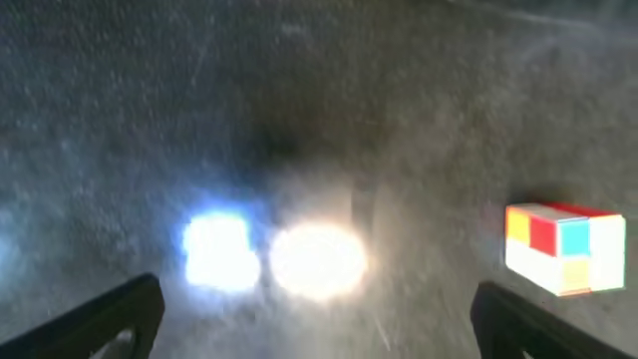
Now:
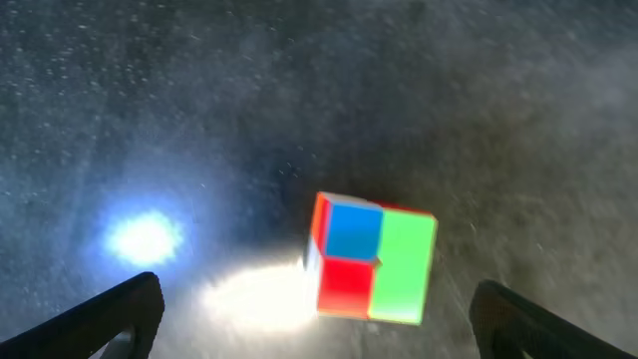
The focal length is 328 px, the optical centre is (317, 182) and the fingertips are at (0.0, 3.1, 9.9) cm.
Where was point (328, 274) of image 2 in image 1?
[564, 270]
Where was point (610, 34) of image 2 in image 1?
out of view
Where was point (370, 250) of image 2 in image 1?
[585, 248]
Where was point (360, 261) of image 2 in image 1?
[581, 256]
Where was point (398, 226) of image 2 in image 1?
[600, 228]
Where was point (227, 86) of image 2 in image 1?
[433, 150]
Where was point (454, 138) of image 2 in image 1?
[592, 144]
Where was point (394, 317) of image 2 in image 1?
[606, 288]
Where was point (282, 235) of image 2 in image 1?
[487, 246]
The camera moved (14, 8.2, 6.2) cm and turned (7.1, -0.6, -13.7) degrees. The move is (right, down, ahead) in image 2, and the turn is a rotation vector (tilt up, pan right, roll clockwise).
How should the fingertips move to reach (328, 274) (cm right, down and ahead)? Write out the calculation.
Match in image 1: (564, 270)
Lens distortion: small
With the camera's turn undone = (564, 270) rotated by (-7.1, 0.6, 13.7) degrees = (548, 377)
Shift in x = 548 − 328 = 220 px
Pixels from centre = 548 − 317 = 231 px
Depth = (focal length × move right − pixels from centre × move ahead) ÷ shift = (328 × 14 − 231 × 6.2) ÷ 220 = (4592 − 1432.2) ÷ 220 = 3159.8 ÷ 220 = 14.4 cm
Right of the camera = (x − centre x) × depth ÷ focal length = (328 − 317) × 14.4 ÷ 328 = 0.5 cm
Down from the camera = (y − centre y) × depth ÷ focal length = (274 − 182) × 14.4 ÷ 328 = 4.0 cm
From the fingertips = (right, down, depth) − fingertips = (0.5, 4.0, 14.4) − (0.0, 3.1, 9.9) = (0.5, 0.9, 4.5) cm
Between the fingers? no
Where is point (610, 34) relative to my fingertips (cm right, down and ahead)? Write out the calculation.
Match in image 1: out of view, so can't triangulate
Depth ≈ 20.4 cm
Right of the camera ≈ 18.4 cm
Down from the camera ≈ -9.3 cm
From the fingertips = (right, down, depth) − fingertips = (18.4, -9.3, 20.4) − (0.0, 3.1, 9.9) = (18.4, -12.4, 10.5) cm
Between the fingers? no
